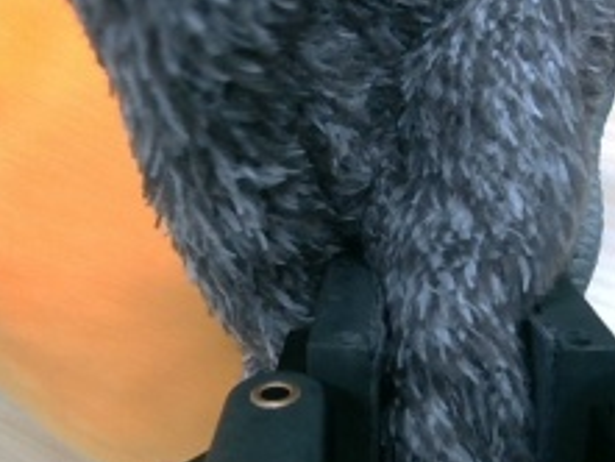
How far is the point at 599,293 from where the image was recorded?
186mm

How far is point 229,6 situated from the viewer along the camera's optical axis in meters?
0.075

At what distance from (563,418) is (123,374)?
0.288 ft

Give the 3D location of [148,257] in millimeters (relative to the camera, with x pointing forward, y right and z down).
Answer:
(111, -27, 5)

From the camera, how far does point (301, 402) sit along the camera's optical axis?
0.222 ft

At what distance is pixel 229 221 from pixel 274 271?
1.0cm

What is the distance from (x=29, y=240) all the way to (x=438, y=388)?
3.75 inches

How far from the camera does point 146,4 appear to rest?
0.245 ft

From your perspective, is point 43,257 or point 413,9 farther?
point 43,257

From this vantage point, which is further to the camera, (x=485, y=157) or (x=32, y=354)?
(x=32, y=354)

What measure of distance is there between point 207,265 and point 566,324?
5.0 centimetres

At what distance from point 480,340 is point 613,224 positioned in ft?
0.502

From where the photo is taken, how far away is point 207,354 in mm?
116

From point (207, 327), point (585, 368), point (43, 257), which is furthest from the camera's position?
point (43, 257)

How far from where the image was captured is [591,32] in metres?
0.085

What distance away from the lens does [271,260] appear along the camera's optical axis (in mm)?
90

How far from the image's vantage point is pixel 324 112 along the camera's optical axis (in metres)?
0.087

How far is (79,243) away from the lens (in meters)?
0.112

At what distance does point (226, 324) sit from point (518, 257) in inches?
1.82

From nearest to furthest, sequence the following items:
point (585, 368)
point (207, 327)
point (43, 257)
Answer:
point (585, 368) < point (207, 327) < point (43, 257)

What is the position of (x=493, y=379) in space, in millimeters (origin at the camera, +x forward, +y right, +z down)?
(73, 23, 19)

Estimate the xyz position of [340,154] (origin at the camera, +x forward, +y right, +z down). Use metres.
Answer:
(0.088, 0.005, -0.011)
